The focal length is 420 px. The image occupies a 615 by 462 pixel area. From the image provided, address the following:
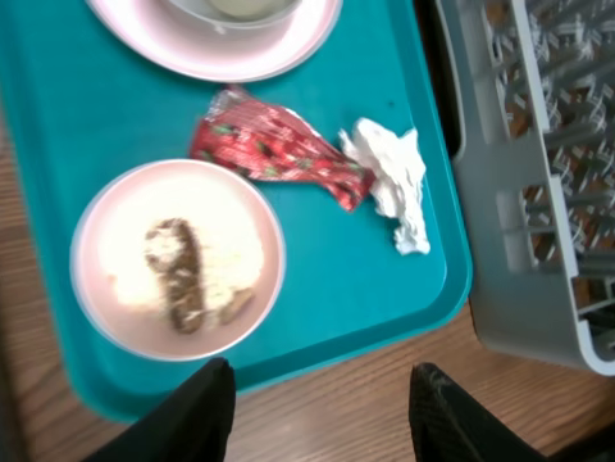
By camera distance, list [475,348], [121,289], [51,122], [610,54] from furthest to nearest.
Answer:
[610,54]
[475,348]
[51,122]
[121,289]

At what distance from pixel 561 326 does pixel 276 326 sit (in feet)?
0.65

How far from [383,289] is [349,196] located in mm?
79

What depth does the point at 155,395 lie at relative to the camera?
287 mm

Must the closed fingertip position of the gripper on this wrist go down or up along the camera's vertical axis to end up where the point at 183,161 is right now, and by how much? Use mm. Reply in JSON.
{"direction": "up", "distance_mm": 76}

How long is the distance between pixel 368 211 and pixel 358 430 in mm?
173

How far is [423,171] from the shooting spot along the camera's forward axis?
0.34 metres

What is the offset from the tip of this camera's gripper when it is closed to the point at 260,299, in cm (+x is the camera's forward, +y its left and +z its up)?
(18.2, 3.4, -1.1)

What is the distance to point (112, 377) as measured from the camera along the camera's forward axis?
0.922 ft

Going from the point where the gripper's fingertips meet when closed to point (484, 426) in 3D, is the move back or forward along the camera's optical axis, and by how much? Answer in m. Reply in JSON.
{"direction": "back", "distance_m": 0.032}

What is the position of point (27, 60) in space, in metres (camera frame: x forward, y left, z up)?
(0.281, 0.185, 0.112)

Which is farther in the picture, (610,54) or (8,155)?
(610,54)

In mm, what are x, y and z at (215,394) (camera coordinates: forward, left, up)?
(82, 18, -32)

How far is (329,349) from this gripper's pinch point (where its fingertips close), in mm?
224

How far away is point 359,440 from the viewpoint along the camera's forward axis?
325 mm

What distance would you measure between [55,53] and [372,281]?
0.28m

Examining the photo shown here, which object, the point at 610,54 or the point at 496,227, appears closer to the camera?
the point at 496,227

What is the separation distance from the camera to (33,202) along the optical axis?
26.6 centimetres

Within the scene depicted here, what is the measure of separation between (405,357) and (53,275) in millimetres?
262

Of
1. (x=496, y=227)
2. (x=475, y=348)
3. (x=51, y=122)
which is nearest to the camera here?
(x=51, y=122)

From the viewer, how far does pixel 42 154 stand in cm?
27.9

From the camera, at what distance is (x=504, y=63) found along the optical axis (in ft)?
0.94

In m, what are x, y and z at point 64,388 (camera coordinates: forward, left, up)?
(0.279, 0.160, -0.104)

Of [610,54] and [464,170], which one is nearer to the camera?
[464,170]

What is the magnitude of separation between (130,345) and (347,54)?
0.27 metres

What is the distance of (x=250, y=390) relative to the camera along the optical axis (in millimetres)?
289

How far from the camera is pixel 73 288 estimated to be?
0.28m
